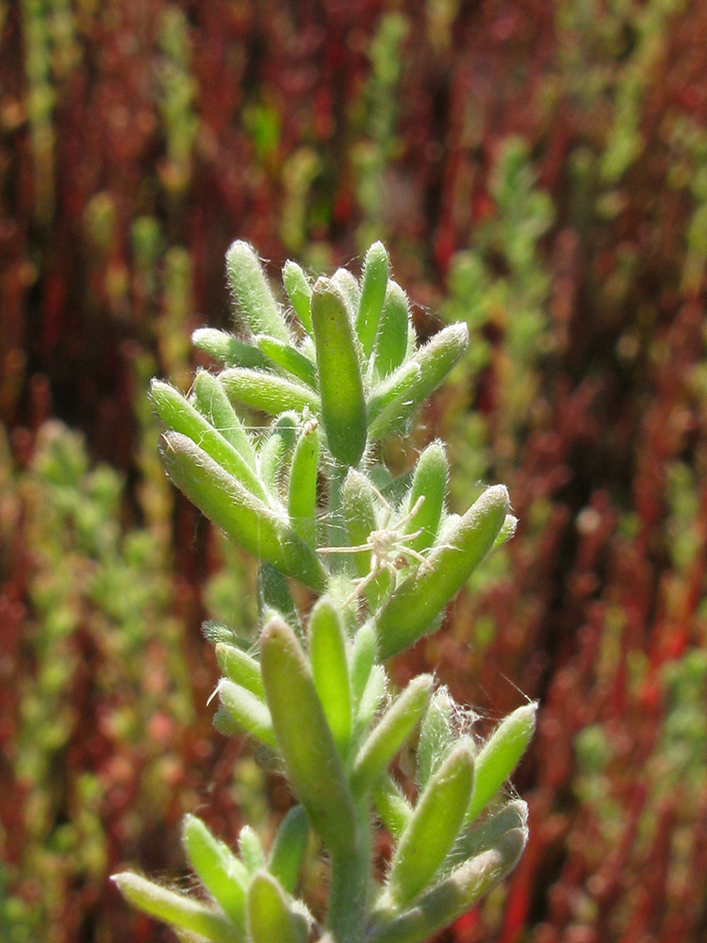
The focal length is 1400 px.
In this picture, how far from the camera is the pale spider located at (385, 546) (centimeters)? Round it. I'd say 8 cm.
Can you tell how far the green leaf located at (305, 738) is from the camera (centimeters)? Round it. Approximately 8 cm.
